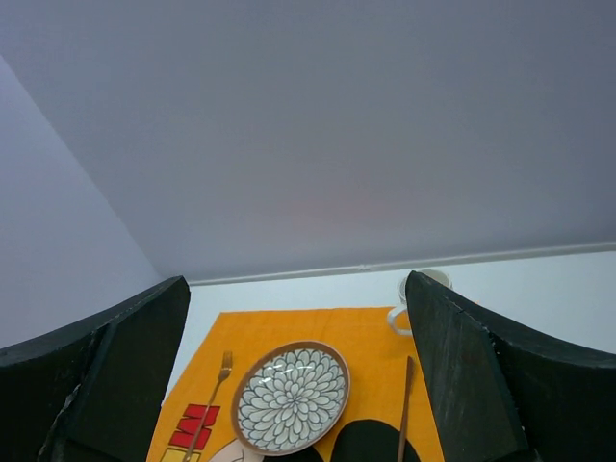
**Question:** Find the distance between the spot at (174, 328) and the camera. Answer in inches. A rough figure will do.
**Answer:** Seen from the camera, the spot at (174, 328) lies at a depth of 5 in.

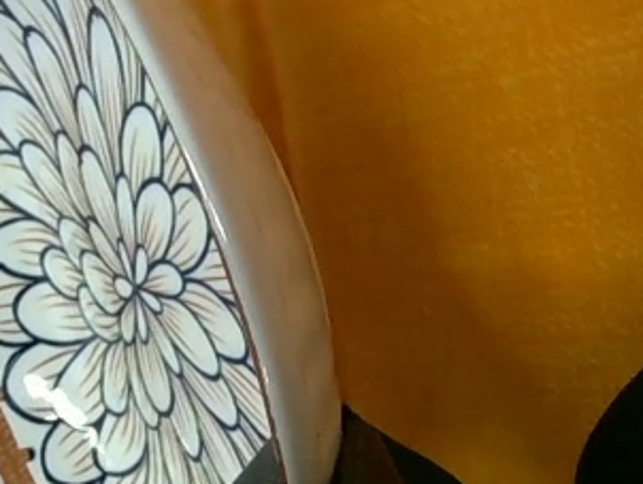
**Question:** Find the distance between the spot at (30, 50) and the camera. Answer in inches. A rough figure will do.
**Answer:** Seen from the camera, the spot at (30, 50) lies at a depth of 8 in.

